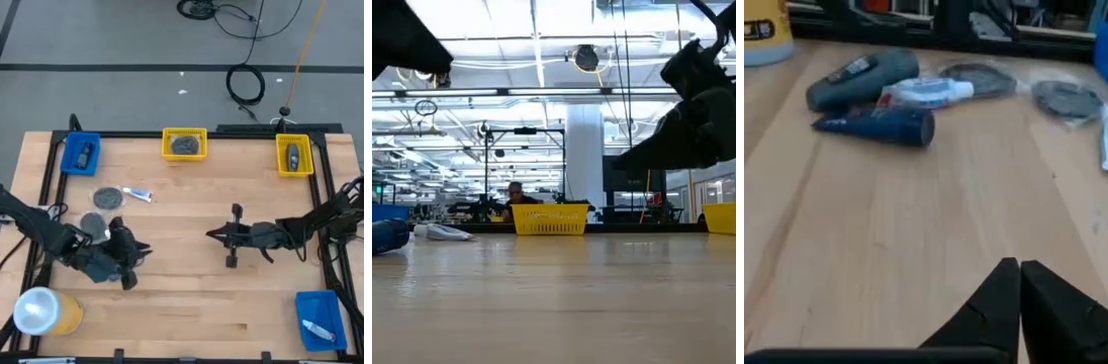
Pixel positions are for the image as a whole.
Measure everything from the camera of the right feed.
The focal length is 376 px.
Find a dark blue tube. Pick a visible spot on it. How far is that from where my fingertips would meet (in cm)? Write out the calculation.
Where the fingertips would meet: pixel (1017, 274), depth ≈ 10.9 cm
Dark blue tube: pixel (879, 124), depth ≈ 30.7 cm
Forward = object depth − fingertip depth = 30.7 − 10.9 = 19.8 cm
Right of the fingertips ≈ -9.4 cm
Down from the fingertips ≈ -8.9 cm
Straight-line distance = √(forward² + right² + down²) = √(19.8² + (-9.4)² + (-8.9)²) = 23.7 cm
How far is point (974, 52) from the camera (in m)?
0.533
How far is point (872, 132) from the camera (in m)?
0.311
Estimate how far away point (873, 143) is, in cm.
31.6
